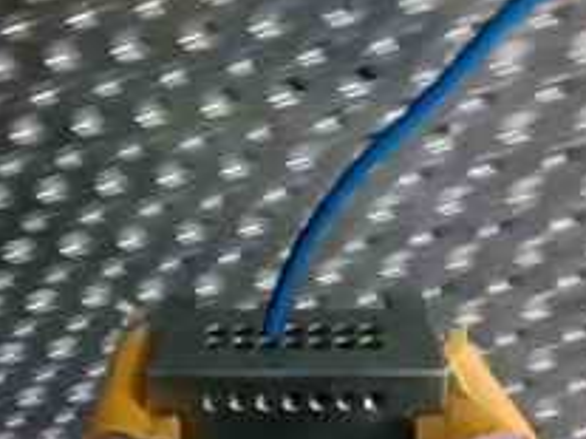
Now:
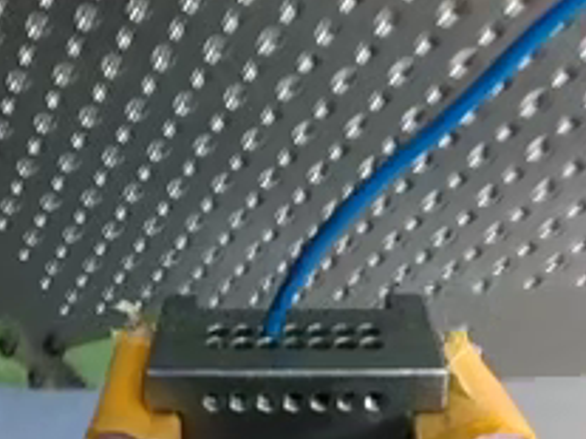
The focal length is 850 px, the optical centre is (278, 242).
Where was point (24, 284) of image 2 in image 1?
out of view
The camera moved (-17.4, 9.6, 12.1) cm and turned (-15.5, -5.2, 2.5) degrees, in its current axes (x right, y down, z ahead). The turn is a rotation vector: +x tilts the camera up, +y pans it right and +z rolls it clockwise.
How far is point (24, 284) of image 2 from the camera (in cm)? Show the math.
In image 1: out of view, so can't triangulate
Estimated depth ≈ 41.8 cm
